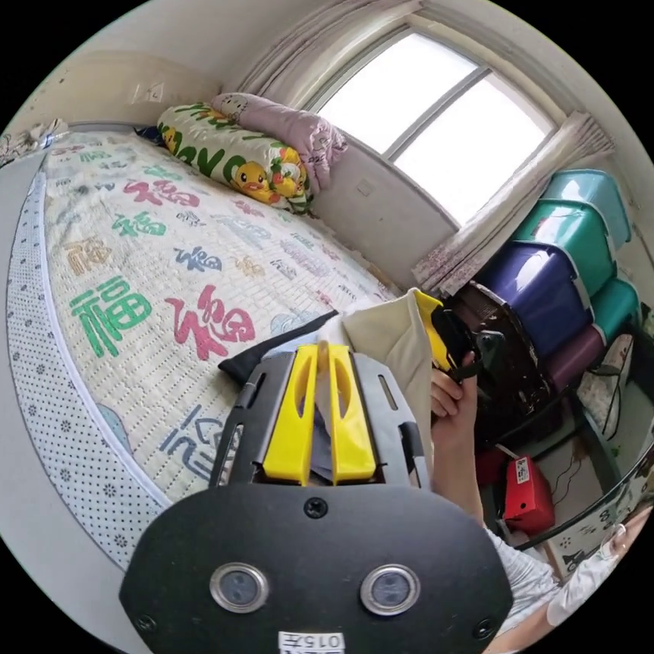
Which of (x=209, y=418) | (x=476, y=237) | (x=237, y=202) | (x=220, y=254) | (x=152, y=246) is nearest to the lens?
(x=209, y=418)

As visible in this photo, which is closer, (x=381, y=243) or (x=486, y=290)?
(x=486, y=290)

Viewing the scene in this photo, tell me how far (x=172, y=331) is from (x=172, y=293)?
101mm

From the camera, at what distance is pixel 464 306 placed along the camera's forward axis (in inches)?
51.88

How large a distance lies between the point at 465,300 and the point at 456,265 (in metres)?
0.342

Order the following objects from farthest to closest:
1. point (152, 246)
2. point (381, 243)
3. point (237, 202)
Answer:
1. point (381, 243)
2. point (237, 202)
3. point (152, 246)

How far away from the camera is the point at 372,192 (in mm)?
1701

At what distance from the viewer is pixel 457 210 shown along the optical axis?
5.612ft

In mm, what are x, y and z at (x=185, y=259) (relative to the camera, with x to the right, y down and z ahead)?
(-356, -177, 452)

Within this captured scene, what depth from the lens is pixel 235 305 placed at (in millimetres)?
466

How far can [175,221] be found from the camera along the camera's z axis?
522 mm

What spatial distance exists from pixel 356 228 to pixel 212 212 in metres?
1.430

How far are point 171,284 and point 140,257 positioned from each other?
11.8 centimetres

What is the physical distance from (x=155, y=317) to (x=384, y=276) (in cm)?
180.4

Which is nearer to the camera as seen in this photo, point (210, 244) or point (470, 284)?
point (210, 244)

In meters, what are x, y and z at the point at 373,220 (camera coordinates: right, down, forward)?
(0.430, -0.978, 1.794)

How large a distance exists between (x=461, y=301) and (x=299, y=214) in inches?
56.91

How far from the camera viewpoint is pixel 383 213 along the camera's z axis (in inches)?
68.88

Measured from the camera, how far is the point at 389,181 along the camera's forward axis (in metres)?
1.632

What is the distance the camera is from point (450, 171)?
158.8cm

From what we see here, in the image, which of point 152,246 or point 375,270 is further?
point 375,270

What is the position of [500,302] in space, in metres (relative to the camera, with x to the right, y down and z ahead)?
(0.953, -0.149, 0.940)

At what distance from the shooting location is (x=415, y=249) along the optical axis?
1.777m
